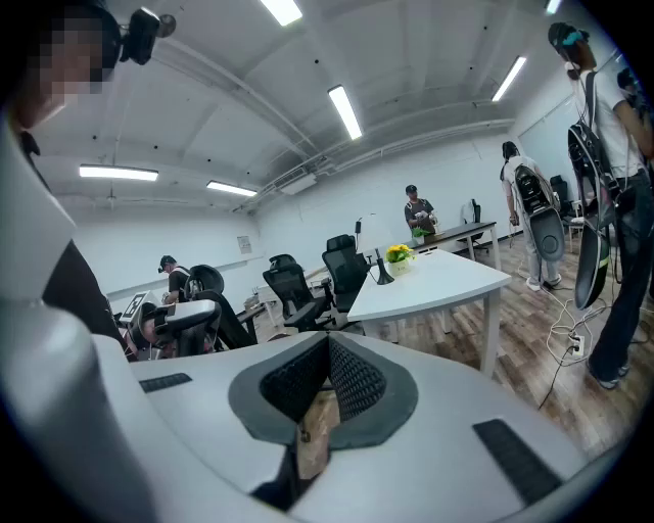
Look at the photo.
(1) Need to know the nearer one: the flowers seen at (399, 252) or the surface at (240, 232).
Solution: The flowers seen at (399, 252).
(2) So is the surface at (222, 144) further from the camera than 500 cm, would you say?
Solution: No.
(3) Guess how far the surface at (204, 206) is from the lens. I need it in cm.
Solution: About 364.7 cm.
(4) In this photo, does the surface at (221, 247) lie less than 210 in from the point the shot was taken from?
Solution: Yes.
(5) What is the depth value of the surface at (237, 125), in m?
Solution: About 1.980 m.
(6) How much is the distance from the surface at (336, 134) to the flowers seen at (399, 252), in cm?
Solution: About 370.5 cm.
